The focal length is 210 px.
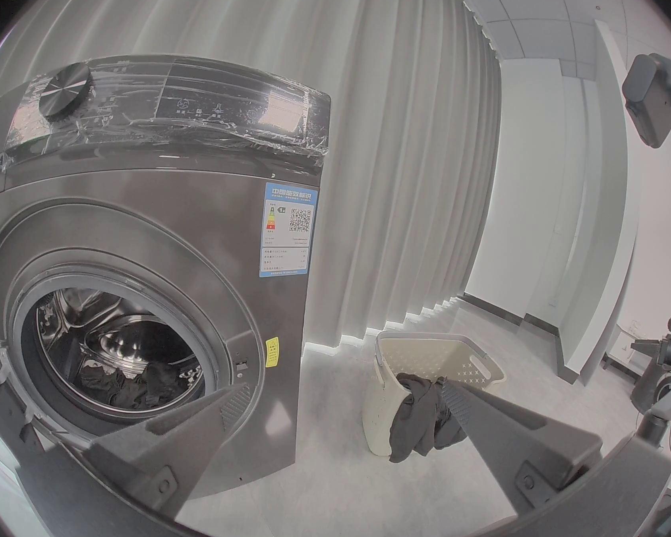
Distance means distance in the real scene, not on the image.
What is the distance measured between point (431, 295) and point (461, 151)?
1089mm

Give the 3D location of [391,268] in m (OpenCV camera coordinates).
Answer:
(0.307, -0.001, 1.119)

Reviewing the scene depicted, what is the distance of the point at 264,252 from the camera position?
0.23 metres

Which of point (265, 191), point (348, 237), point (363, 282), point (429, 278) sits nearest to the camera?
point (265, 191)

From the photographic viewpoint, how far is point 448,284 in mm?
1703

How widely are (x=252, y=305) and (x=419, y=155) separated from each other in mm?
1087

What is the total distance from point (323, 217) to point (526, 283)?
2083mm

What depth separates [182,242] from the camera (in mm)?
180

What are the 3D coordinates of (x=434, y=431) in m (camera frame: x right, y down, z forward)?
(0.240, 0.395, 0.383)

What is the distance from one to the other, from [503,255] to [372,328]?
165.1 cm

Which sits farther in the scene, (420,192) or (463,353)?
(420,192)

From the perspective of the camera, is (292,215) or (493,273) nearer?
(292,215)

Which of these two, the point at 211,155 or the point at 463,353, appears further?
the point at 463,353

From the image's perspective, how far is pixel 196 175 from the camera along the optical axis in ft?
0.54

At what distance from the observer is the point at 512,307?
5.469ft

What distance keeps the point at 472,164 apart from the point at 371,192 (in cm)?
113.8

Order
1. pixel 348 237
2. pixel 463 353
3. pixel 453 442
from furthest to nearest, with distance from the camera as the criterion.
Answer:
1. pixel 348 237
2. pixel 463 353
3. pixel 453 442

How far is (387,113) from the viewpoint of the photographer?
0.77 metres

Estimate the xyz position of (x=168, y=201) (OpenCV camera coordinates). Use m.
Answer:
(-0.157, -0.065, 0.159)

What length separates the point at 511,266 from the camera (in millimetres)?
1671

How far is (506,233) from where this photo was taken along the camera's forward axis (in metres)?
1.69

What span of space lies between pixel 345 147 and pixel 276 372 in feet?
2.62

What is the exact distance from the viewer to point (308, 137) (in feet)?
0.68
